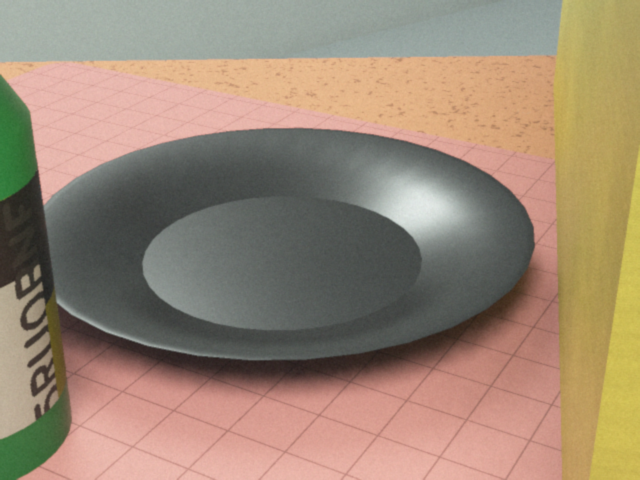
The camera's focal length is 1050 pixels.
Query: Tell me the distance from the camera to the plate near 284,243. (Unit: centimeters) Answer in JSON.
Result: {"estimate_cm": 39.6}
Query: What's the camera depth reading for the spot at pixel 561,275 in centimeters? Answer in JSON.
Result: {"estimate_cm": 36.1}
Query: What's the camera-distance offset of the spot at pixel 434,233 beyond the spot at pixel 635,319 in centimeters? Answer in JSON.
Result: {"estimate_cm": 20.0}
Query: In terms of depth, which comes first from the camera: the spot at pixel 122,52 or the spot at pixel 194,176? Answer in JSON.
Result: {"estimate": "spot at pixel 194,176"}
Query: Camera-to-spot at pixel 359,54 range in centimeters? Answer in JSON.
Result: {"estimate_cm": 360.6}
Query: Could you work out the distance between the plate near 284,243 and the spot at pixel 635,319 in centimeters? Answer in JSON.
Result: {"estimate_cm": 21.3}
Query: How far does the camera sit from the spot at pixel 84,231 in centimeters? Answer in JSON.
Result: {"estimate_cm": 38.5}
